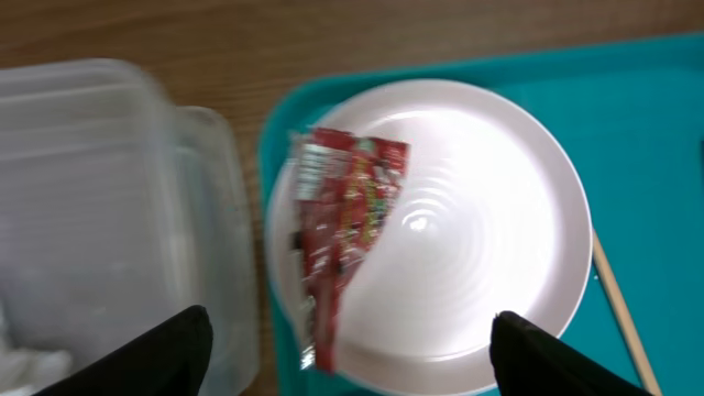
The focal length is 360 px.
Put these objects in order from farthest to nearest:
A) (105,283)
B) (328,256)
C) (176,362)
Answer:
(105,283) > (328,256) > (176,362)

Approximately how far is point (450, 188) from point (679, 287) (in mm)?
156

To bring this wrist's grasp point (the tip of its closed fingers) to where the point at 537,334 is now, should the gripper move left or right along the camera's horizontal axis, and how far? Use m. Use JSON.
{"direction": "right", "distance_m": 0.041}

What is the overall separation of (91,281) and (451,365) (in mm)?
250

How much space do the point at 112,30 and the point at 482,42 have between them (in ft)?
0.84

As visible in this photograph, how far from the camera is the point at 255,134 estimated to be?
24.3 cm

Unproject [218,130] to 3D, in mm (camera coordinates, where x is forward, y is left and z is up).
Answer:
(237, 90, 46)

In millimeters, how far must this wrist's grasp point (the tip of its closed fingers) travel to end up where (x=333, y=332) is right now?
118

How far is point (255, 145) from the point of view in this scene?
0.24 meters

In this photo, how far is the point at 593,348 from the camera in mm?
225

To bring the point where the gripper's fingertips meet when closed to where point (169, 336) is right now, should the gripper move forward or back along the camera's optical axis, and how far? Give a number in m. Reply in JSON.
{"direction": "back", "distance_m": 0.020}

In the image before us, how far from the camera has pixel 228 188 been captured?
23.5 centimetres

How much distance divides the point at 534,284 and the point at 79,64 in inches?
13.35

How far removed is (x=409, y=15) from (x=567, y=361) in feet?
0.75

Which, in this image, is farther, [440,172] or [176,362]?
[440,172]

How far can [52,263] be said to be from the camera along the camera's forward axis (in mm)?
250

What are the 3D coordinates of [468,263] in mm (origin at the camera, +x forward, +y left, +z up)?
(227, -73, -41)

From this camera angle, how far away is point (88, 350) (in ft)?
0.81

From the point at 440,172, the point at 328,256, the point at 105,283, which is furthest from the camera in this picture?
the point at 105,283

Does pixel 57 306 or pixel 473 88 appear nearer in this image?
pixel 473 88

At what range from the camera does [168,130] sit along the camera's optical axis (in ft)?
0.77

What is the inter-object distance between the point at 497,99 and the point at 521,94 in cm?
3.3

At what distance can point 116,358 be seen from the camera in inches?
2.54

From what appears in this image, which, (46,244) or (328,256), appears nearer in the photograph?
(328,256)

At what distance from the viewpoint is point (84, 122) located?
9.45 inches

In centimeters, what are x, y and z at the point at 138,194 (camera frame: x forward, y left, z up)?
(24.6, 14.9, 0.4)

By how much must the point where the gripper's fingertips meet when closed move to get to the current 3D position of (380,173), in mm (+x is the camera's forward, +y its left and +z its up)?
(114, -17, 49)
